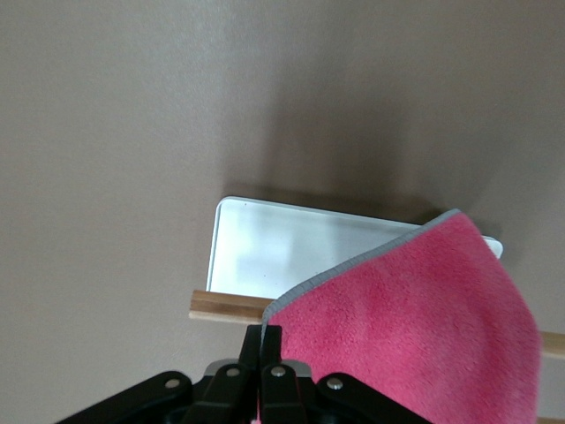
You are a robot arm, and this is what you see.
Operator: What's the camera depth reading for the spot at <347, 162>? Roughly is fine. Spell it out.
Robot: Twenty-six centimetres.
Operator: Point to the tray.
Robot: <291, 252>
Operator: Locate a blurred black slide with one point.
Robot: Not in this picture.
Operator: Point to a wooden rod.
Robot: <225, 306>
